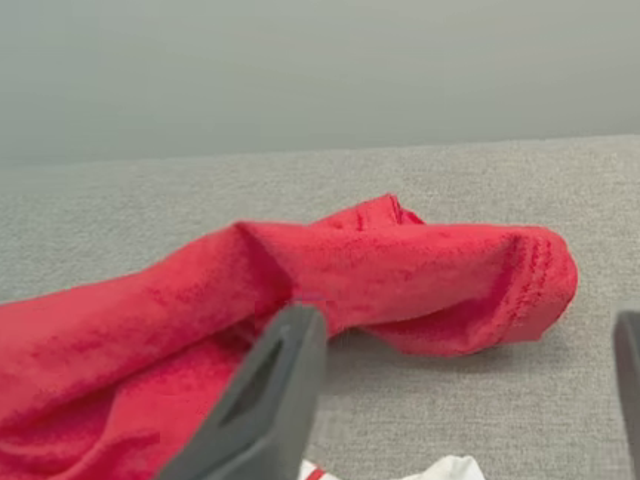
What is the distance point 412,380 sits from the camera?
0.274m

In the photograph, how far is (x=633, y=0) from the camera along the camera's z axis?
0.531 metres

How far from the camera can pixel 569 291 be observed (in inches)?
9.80

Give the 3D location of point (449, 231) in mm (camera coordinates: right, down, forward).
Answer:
(45, -3, 248)

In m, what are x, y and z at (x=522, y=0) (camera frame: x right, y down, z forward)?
(0.159, -0.189, 0.561)

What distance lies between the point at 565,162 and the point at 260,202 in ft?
0.572

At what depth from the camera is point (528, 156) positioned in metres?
0.419

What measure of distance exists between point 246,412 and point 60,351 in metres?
0.179

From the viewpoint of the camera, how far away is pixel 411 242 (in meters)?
0.244

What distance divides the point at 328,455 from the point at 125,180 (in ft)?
0.910

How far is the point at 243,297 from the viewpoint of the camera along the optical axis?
257mm

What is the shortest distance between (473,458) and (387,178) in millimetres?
211

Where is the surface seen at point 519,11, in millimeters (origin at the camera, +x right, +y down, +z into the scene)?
(159, -183, 567)

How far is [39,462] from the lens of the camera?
9.60 inches

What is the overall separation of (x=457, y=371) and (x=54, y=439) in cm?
14.0

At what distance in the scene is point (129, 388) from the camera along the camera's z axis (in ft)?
0.834

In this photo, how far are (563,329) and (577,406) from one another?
0.134 ft

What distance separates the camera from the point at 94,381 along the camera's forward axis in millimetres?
252
